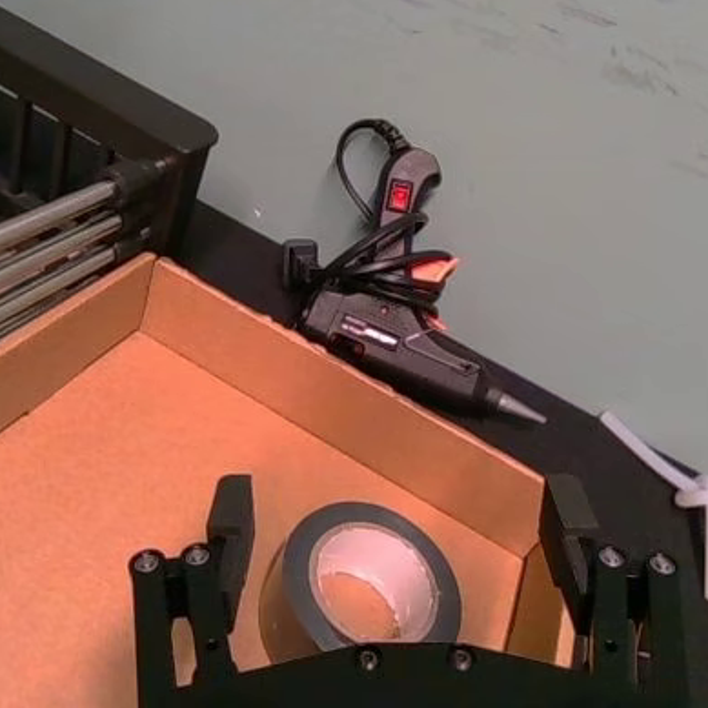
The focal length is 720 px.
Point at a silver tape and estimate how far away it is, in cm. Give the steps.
Location: (366, 572)
Edge pixels: (264, 587), (448, 566)
Size in pixels = sqrt((448 - 264)^2 + (587 - 566)^2) = 185 px
Actual size ≈ 5.9 cm
Depth = focal length * actual size / size in pixels = 720 * 5.9 / 185 = 23.0 cm
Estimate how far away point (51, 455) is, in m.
0.25
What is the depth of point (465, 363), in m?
0.33
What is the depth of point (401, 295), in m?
0.33
